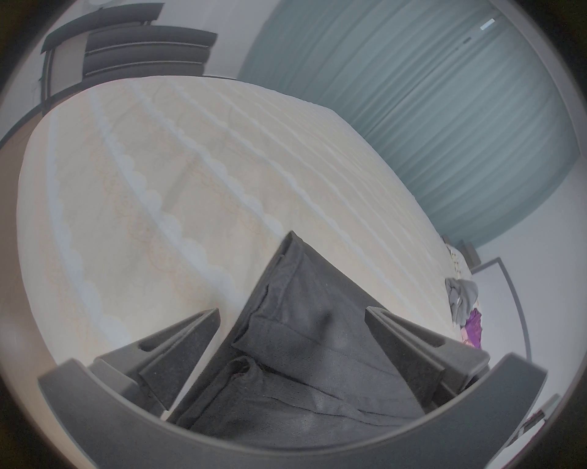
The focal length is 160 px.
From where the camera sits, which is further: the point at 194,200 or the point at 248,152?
the point at 248,152

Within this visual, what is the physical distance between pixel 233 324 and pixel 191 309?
31mm

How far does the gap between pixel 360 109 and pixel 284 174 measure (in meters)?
1.432

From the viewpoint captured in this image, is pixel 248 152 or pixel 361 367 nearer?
pixel 361 367

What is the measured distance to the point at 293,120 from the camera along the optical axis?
35.9 centimetres

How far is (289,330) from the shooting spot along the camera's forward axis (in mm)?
112

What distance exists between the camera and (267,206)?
16.8cm

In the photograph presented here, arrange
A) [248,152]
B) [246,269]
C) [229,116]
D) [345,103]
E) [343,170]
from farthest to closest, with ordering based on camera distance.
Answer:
[345,103] > [343,170] > [229,116] > [248,152] > [246,269]

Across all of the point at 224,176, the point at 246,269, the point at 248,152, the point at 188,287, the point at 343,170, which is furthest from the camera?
the point at 343,170

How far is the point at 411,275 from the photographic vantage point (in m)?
0.298

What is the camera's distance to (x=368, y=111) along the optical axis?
1054 millimetres

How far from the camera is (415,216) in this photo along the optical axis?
0.633 metres

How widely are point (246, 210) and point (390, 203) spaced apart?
0.473m

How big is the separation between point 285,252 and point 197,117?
0.236 meters

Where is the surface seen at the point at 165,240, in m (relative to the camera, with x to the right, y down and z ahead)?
(-0.094, 0.004, 0.097)

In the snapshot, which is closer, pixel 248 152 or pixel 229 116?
pixel 248 152

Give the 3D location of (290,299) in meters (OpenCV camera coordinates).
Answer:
(-0.002, 0.054, 0.126)

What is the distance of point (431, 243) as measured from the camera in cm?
61.4

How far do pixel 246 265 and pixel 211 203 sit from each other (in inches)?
2.55

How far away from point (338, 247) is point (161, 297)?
0.189 meters

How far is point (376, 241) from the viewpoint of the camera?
0.881ft

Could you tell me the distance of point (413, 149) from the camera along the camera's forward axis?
1.049 meters

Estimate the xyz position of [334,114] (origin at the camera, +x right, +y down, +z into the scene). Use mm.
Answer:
(272, -783, 864)
